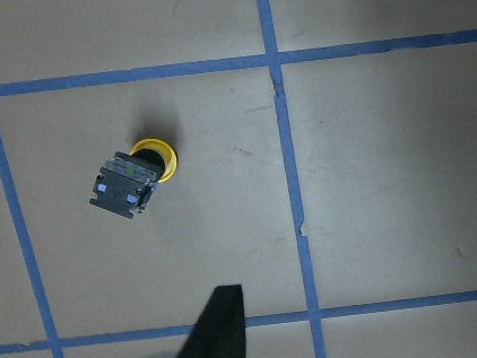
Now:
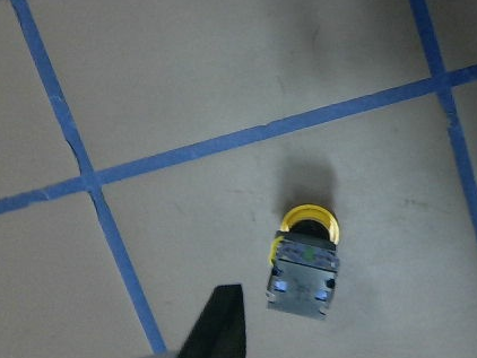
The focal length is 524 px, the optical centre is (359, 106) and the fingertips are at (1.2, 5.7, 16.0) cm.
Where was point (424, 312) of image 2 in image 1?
[238, 238]
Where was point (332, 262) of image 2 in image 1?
[149, 178]
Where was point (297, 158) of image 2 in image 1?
[151, 101]
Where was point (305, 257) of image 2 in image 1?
[126, 171]
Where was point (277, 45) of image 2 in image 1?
[145, 9]
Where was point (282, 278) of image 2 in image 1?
[103, 182]
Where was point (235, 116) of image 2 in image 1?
[104, 60]
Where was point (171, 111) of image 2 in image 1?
[53, 47]
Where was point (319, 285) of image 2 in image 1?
[130, 192]
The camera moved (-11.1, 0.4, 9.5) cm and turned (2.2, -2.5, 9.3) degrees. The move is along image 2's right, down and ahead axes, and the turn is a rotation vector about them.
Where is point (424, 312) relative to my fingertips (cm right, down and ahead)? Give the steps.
Same point in image 1: (238, 238)
Lens distortion: small
Corrected for the turn = (238, 238) rotated by (-2.2, 2.5, -9.3) degrees = (285, 274)
Parallax in x = 285 - 424 = -139 px
Pixels from centre = 285 - 359 = -74 px
Depth = (focal length × move right - pixels from centre × move ahead) / parallax = (524 × (-11.1) - (-74) × 9.5) / (-139) = (-5816.4 - (-703)) / (-139) = -5113.4 / (-139) = 36.8 cm
Right of the camera = (x - centre x) × depth / focal length = (424 - 359) × 36.8 / 524 = 4.6 cm
Down from the camera = (y - centre y) × depth / focal length = (312 - 106) × 36.8 / 524 = 14.5 cm
Offset = (right, down, depth) - fingertips = (4.6, 14.5, 36.8) - (1.2, 5.7, 16.0) = (3.4, 8.8, 20.8) cm
Between the fingers? no
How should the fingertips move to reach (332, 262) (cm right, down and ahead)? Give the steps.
Same point in image 1: (149, 178)
Lens distortion: small
Corrected for the turn = (149, 178) rotated by (-2.2, 2.5, -9.3) degrees = (189, 228)
Parallax in x = 189 - 332 = -143 px
Pixels from centre = 189 - 359 = -170 px
Depth = (focal length × move right - pixels from centre × move ahead) / parallax = (524 × (-11.1) - (-170) × 9.5) / (-143) = (-5816.4 - (-1615)) / (-143) = -4201.4 / (-143) = 29.4 cm
Right of the camera = (x - centre x) × depth / focal length = (332 - 359) × 29.4 / 524 = -1.5 cm
Down from the camera = (y - centre y) × depth / focal length = (262 - 106) × 29.4 / 524 = 8.8 cm
Offset = (right, down, depth) - fingertips = (-1.5, 8.8, 29.4) - (1.2, 5.7, 16.0) = (-2.7, 3.1, 13.4) cm
Between the fingers? no
